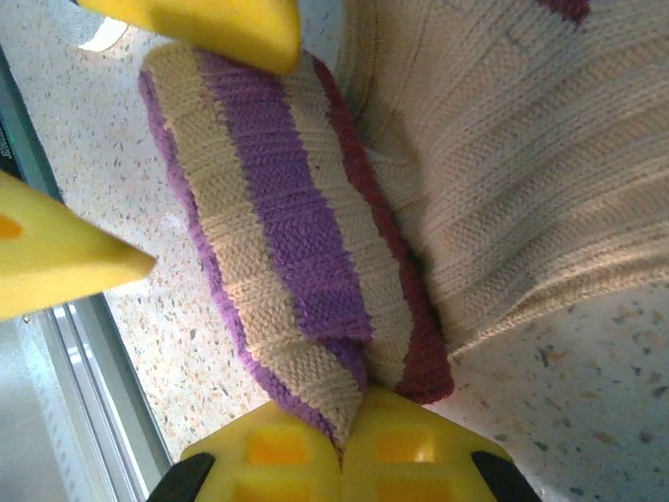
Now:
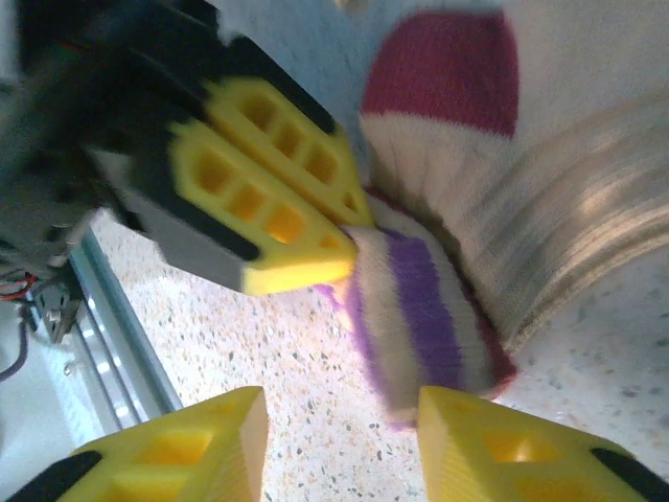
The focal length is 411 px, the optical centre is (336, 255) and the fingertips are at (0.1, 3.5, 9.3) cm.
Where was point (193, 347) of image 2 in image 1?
[152, 316]
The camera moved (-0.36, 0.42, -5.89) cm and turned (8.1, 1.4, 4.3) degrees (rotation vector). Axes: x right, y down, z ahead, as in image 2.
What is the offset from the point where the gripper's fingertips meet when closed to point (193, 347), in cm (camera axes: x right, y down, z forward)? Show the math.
In image 1: (152, 316)
Lens distortion: small
Corrected for the turn = (152, 316) rotated by (-8.1, -1.4, -4.3) degrees = (141, 393)
Parallax in x = 141 - 193 = -52 px
Pixels from centre = 141 - 336 = -195 px
Depth = (focal length * move right - pixels from centre * move ahead) / parallax = (411 * (-0.36) - (-195) * (-5.89)) / (-52) = (-147.96 - 1148.55) / (-52) = -1296.51 / (-52) = 24.9 cm
Right of the camera = (x - centre x) * depth / focal length = (193 - 336) * 24.9 / 411 = -8.7 cm
Down from the camera = (y - centre y) * depth / focal length = (347 - 255) * 24.9 / 411 = 5.6 cm
Offset = (right, down, depth) - fingertips = (-8.7, 5.6, 24.9) - (0.1, 3.5, 9.3) = (-8.8, 2.1, 15.6) cm
Is that point where the fingertips would close? no
